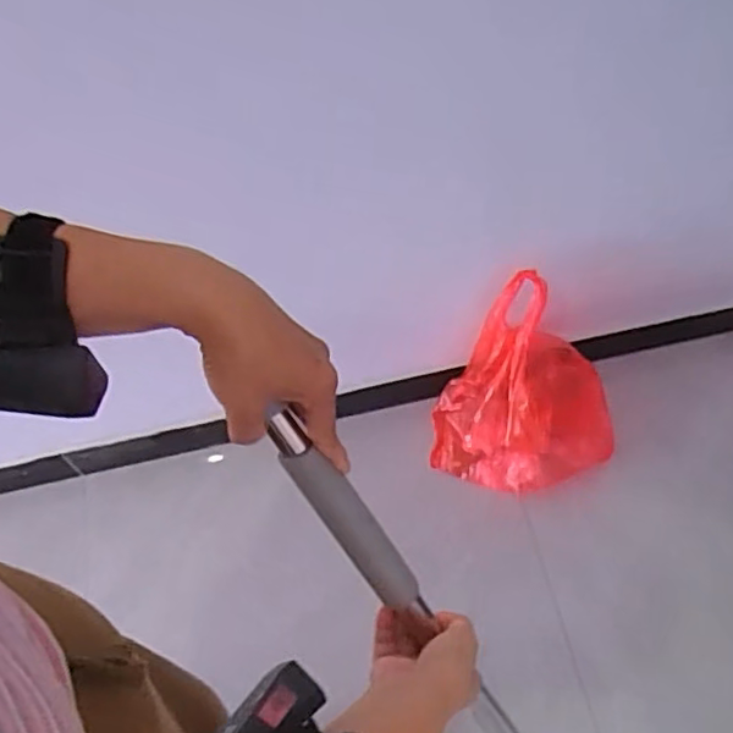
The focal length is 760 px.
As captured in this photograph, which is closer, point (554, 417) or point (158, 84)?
point (158, 84)

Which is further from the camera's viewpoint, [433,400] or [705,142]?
[433,400]

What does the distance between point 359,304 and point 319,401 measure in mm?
838

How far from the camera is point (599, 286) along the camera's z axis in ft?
4.47

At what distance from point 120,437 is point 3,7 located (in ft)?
2.39

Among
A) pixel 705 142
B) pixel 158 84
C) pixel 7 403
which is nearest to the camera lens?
pixel 7 403

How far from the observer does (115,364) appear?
1.32m

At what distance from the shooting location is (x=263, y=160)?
1.12m

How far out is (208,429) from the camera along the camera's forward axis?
140.9 centimetres

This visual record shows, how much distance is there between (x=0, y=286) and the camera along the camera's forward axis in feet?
1.24

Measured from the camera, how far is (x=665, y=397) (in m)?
1.42

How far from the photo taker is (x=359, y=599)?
1275 mm

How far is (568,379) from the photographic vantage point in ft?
4.15

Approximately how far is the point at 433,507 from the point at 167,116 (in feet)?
2.60

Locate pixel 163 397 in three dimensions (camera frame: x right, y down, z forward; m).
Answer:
(-0.358, 0.057, 1.354)

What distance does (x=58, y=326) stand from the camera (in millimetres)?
388

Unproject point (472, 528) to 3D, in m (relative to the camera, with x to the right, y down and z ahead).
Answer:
(0.194, 0.296, 1.358)

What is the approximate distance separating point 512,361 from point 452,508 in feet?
1.03

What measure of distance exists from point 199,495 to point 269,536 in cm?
15.7

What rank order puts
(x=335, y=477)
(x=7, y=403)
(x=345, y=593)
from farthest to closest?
(x=345, y=593) > (x=335, y=477) > (x=7, y=403)

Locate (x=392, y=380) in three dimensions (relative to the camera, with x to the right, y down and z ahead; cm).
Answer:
(5.0, 2.7, 139.1)

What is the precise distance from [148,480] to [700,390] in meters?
1.06
